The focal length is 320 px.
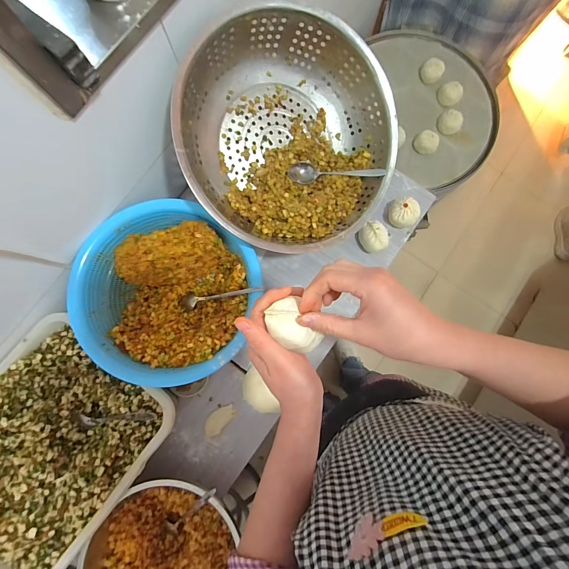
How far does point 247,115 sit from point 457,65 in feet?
2.87

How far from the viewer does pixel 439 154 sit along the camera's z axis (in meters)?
0.99

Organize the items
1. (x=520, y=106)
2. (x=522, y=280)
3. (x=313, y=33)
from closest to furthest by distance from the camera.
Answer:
(x=313, y=33), (x=522, y=280), (x=520, y=106)

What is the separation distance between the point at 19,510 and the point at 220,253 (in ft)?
1.74

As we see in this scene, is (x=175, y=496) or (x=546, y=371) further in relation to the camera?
(x=175, y=496)

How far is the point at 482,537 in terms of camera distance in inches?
9.32

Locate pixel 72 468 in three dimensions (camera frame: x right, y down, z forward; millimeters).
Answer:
(-345, 299, 541)

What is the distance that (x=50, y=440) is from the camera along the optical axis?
1.850 feet

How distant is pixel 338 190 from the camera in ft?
2.00

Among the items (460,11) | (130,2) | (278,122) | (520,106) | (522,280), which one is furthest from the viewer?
(520,106)

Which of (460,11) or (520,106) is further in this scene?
(520,106)

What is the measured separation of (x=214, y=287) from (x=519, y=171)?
1.66 meters

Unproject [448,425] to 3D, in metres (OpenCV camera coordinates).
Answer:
(0.179, 0.153, 0.353)

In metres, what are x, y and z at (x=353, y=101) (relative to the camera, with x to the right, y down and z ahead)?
(0.139, -0.366, 0.631)

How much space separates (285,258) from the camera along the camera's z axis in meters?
0.72

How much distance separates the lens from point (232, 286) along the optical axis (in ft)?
2.00

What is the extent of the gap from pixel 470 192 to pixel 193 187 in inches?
61.07

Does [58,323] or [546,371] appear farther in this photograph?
[58,323]

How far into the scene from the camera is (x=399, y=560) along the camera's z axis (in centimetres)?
23.9

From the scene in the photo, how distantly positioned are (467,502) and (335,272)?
0.701ft

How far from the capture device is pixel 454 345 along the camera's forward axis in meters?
0.28

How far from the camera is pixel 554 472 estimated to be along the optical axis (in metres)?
0.25

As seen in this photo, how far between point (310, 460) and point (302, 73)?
663 mm
